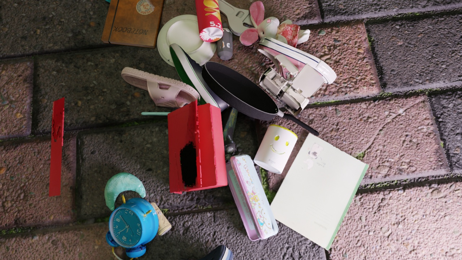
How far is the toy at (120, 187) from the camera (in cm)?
86.9
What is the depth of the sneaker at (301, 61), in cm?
91.3
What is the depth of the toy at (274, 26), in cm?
96.2
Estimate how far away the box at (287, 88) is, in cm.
85.6
